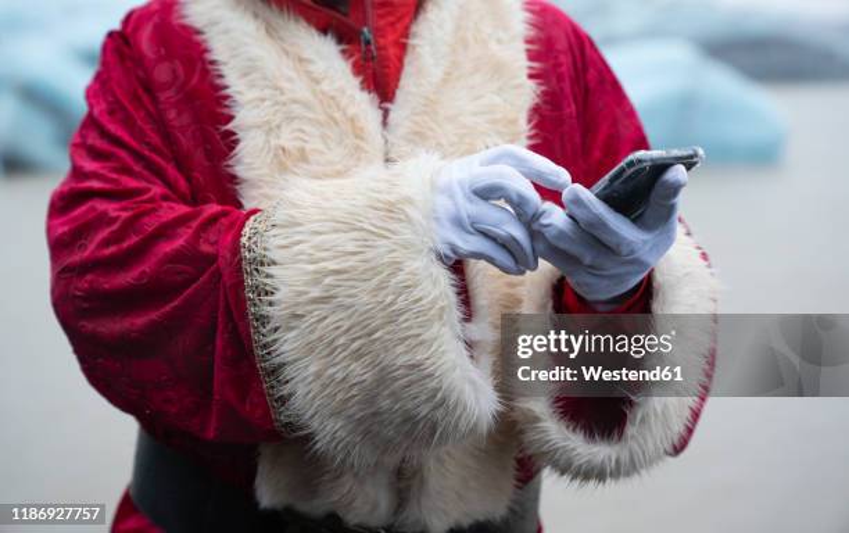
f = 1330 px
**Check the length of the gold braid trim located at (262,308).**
188 millimetres

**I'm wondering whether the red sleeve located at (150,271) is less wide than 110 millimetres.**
no

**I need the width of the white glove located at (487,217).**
109 millimetres

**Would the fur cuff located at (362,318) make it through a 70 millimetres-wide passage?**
no

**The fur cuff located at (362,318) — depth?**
1128 millimetres

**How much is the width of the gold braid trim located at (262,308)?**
17 millimetres

